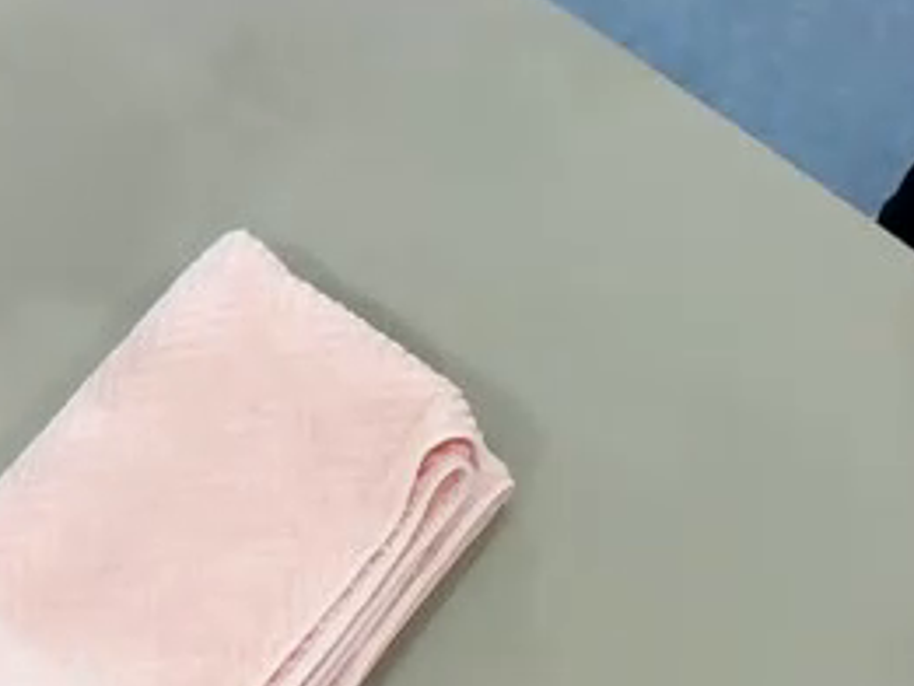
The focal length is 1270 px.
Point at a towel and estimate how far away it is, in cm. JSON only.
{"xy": [215, 537], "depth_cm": 57.7}
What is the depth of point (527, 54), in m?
0.730
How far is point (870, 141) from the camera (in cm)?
173.9
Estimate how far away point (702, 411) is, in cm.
67.0
